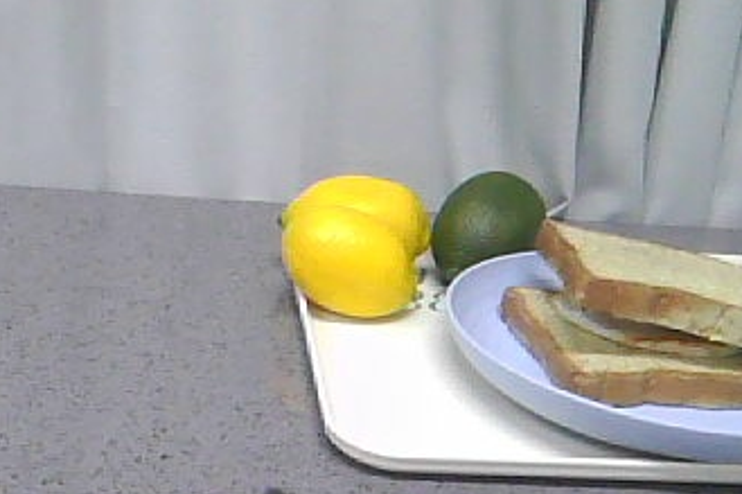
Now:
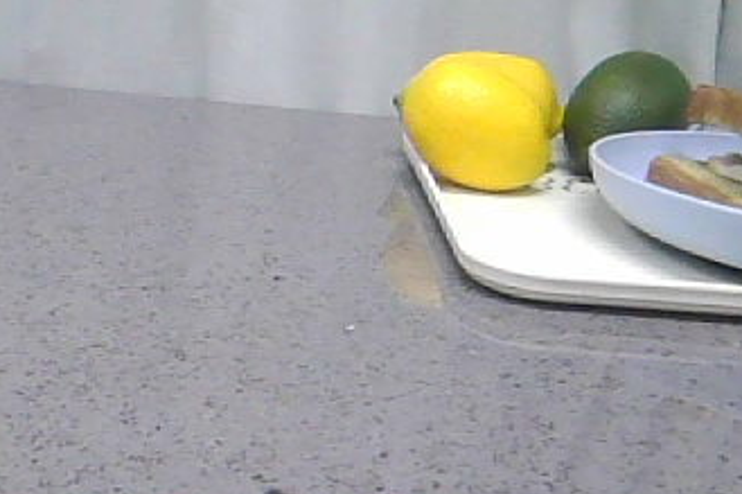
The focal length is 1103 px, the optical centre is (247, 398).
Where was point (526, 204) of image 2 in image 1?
[395, 332]
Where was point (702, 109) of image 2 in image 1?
[545, 252]
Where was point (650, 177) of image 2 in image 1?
[502, 313]
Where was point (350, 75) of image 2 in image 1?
[243, 165]
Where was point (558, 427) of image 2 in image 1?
out of view
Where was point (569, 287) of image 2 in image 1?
[417, 462]
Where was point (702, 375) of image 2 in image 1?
out of view
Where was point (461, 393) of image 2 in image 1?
out of view
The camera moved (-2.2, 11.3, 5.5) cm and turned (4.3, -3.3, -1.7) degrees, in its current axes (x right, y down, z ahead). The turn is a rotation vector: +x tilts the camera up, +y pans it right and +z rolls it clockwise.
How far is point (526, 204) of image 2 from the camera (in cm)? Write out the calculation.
In image 1: (395, 332)
Lens distortion: small
With the camera's turn undone = (395, 332) rotated by (-4.3, 3.3, 1.7) degrees = (461, 420)
Disparity in y = 420 − 204 = 216 px
Pixels from centre = 420 − 398 = 22 px
Depth = (focal length × move down − pixels from centre × move ahead) / disparity = (1103 × 11.3 − 22 × 5.5) / 216 = (12463.9 − 121) / 216 = 12342.9 / 216 = 57.1 cm
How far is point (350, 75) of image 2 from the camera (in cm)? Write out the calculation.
In image 1: (243, 165)
Lens distortion: small
With the camera's turn undone = (243, 165) rotated by (-4.3, 3.3, 1.7) degrees = (312, 251)
Disparity in y = 251 − 75 = 176 px
Pixels from centre = 251 − 398 = -147 px
Depth = (focal length × move down − pixels from centre × move ahead) / disparity = (1103 × 11.3 − (-147) × 5.5) / 176 = (12463.9 − (-808.5)) / 176 = 13272.4 / 176 = 75.4 cm
